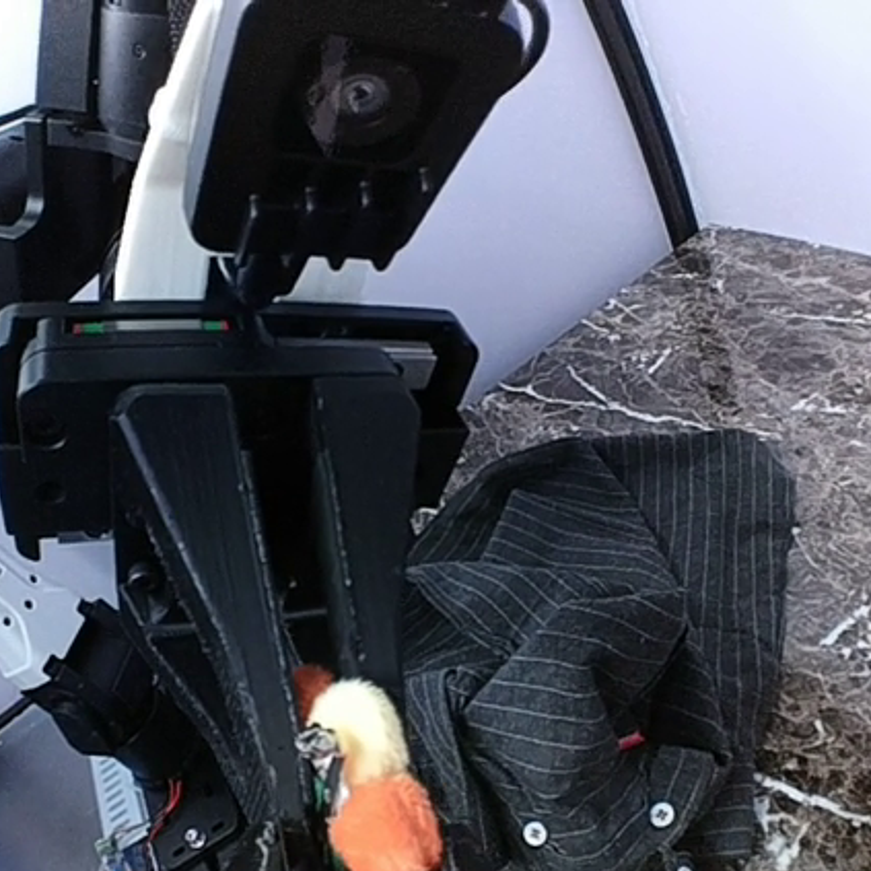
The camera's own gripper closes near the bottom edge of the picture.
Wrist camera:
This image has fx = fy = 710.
| required lateral move for the garment at [594, 608] | Right. |
| the garment at [594, 608] forward distance from tips along the gripper's axis | 16cm. |
